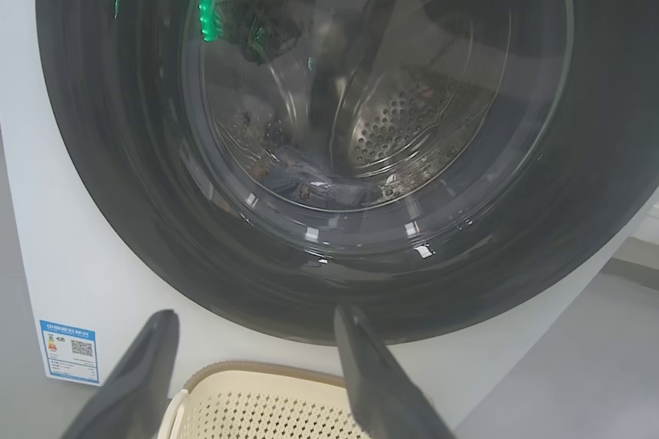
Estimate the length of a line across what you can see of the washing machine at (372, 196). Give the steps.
Actual size ~ 57.3 cm
Opposite edges: (12, 196), (656, 196)
Size in the image = 656 - 12 = 644 px
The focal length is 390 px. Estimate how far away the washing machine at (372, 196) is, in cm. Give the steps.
Depth = focal length * actual size / size in the image = 390 * 57.3 / 644 = 34.7 cm
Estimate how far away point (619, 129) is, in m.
0.291
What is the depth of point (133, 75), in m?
0.296
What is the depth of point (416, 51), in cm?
30.6
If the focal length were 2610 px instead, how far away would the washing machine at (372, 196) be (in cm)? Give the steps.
Depth = focal length * actual size / size in the image = 2610 * 57.3 / 644 = 232.2 cm
